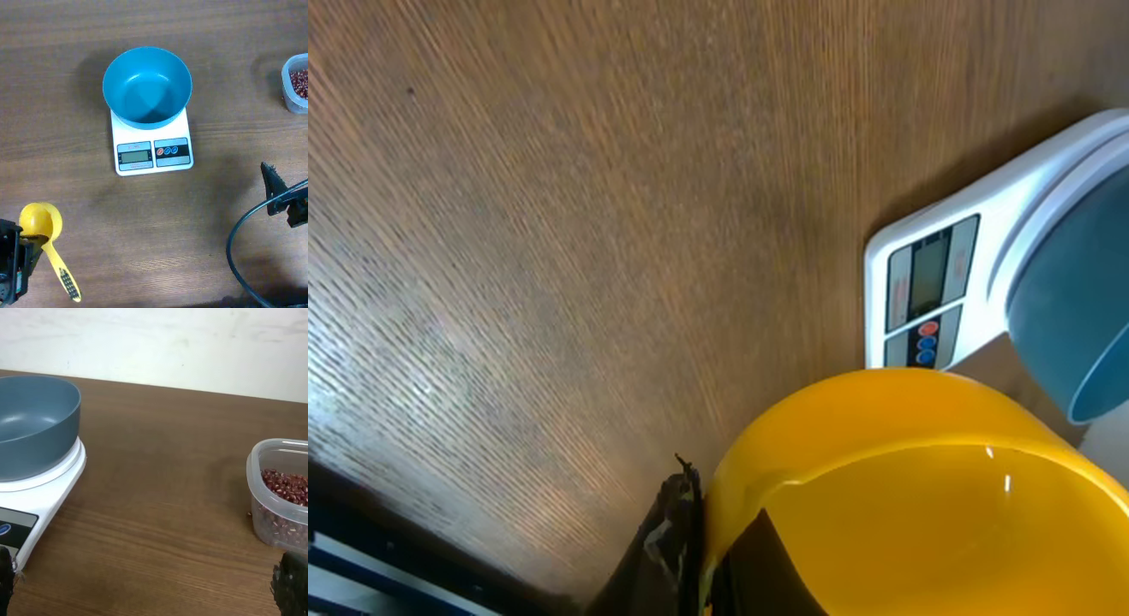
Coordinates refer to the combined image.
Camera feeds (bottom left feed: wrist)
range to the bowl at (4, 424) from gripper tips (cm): 36.0
